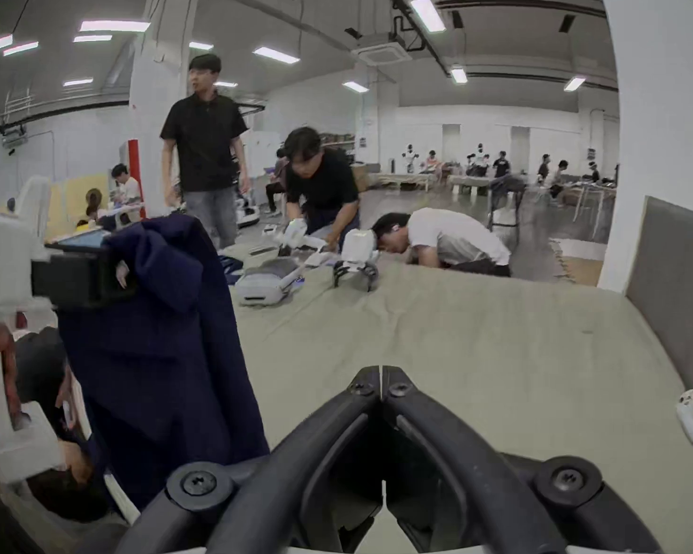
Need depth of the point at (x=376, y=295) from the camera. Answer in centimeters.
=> 86.2 cm
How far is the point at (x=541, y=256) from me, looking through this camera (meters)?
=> 2.279 m
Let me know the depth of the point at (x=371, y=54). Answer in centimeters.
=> 428.8 cm
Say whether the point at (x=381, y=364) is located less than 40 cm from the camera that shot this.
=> no
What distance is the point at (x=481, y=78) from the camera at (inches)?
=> 233.6 in
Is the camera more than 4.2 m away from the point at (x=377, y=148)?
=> yes
